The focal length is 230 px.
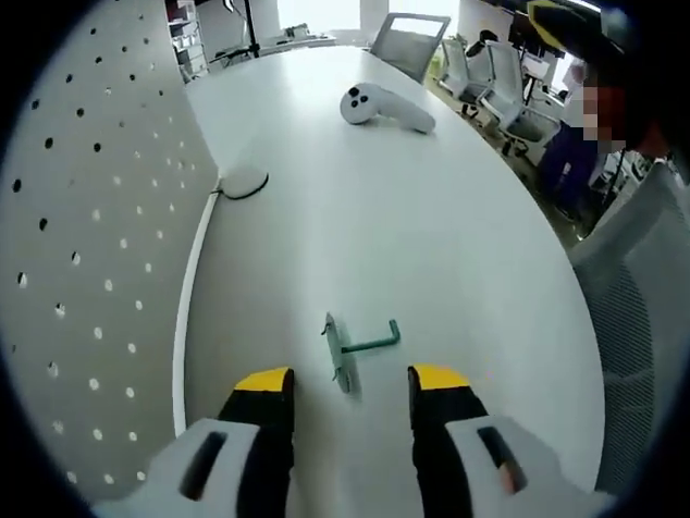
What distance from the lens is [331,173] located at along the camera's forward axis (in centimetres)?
21.5

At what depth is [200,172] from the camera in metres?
0.175

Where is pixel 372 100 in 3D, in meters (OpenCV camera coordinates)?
(0.035, -0.204, 0.244)

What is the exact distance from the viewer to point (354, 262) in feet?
0.527

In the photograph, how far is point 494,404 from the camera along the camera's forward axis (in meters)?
0.102

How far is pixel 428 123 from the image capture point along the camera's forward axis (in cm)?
24.7

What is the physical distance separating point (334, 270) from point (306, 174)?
112mm

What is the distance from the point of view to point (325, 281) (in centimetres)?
15.4

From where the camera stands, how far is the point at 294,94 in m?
0.371

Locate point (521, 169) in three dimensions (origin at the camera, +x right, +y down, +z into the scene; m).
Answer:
(1.551, -0.801, 1.468)

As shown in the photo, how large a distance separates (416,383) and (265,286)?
4.51 inches

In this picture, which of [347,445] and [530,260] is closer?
[347,445]

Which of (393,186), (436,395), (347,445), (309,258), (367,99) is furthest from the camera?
(367,99)

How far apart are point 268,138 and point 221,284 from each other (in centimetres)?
21.0

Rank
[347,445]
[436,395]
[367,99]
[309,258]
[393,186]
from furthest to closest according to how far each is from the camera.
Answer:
[367,99] > [393,186] > [309,258] > [347,445] > [436,395]

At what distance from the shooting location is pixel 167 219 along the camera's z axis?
0.418 feet

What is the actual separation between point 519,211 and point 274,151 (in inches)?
11.14

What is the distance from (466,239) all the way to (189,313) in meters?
0.224

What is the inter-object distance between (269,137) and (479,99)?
5.561 ft

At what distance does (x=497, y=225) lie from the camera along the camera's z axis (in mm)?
177

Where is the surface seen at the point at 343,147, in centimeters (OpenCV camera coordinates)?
(-0.2, -12.7, 24.1)

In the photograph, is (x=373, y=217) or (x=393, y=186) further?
(x=393, y=186)

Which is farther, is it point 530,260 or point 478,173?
point 478,173
